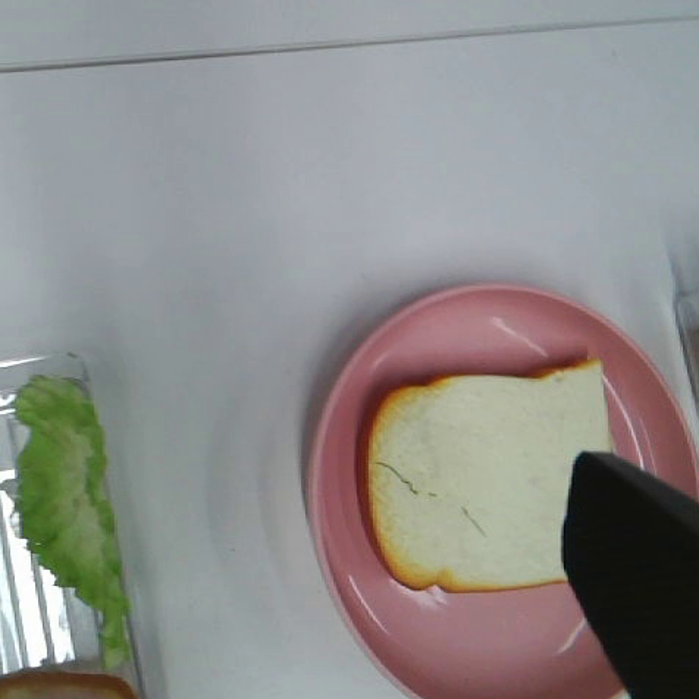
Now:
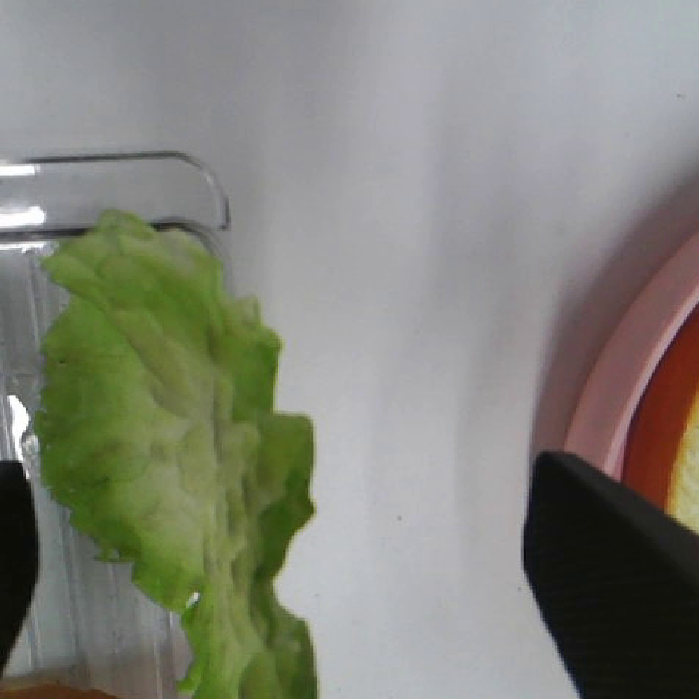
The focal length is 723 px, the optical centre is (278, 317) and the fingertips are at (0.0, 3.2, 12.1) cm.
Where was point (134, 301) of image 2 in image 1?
[48, 414]
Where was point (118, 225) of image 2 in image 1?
[36, 378]
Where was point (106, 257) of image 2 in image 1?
[35, 394]
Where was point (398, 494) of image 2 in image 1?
[230, 535]
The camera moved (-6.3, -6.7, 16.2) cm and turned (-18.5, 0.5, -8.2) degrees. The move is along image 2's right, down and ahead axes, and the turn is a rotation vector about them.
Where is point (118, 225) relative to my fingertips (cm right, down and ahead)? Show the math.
In image 1: (36, 378)
Lens distortion: small
Without the rotation = (36, 378) rotated by (18.5, -0.5, 8.2) degrees = (31, 104)
Parallax in y = 104 - 225 = -121 px
Pixels from centre = 104 - 317 = -213 px
Depth = (focal length * move down - pixels from centre * move ahead) / parallax = (723 * (-6.7) - (-213) * 16.2) / (-121) = (-4844.1 - (-3450.6)) / (-121) = -1393.5 / (-121) = 11.5 cm
Right of the camera = (x - centre x) * depth / focal length = (118 - 278) * 11.5 / 723 = -2.5 cm
Down from the camera = (y - centre y) * depth / focal length = (225 - 317) * 11.5 / 723 = -1.5 cm
Offset = (right, down, depth) - fingertips = (-2.5, -1.5, 11.5) - (0.0, 3.2, 12.1) = (-2.5, -4.7, -0.6) cm
Between the fingers? no
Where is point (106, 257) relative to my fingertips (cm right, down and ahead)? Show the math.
In image 1: (35, 394)
Lens distortion: small
Without the rotation = (35, 394) rotated by (18.5, -0.5, 8.2) degrees = (30, 121)
Parallax in y = 121 - 257 = -136 px
Pixels from centre = 121 - 317 = -196 px
Depth = (focal length * move down - pixels from centre * move ahead) / parallax = (723 * (-6.7) - (-196) * 16.2) / (-136) = (-4844.1 - (-3175.2)) / (-136) = -1668.9 / (-136) = 12.3 cm
Right of the camera = (x - centre x) * depth / focal length = (106 - 278) * 12.3 / 723 = -2.9 cm
Down from the camera = (y - centre y) * depth / focal length = (257 - 317) * 12.3 / 723 = -1.0 cm
Offset = (right, down, depth) - fingertips = (-2.9, -1.0, 12.3) - (0.0, 3.2, 12.1) = (-2.9, -4.2, 0.2) cm
Between the fingers? no
